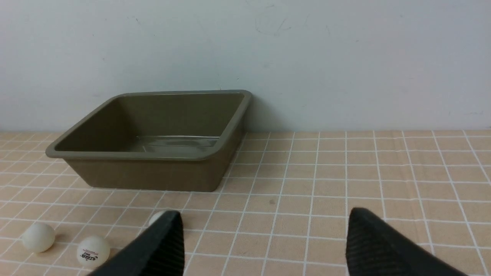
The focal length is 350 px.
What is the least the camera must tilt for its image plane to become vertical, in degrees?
30
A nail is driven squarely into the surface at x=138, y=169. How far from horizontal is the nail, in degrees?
15
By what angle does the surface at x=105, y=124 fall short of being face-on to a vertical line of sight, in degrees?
79
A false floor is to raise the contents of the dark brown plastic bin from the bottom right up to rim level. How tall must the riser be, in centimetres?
9.1
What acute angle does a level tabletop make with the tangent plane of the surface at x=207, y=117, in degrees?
83
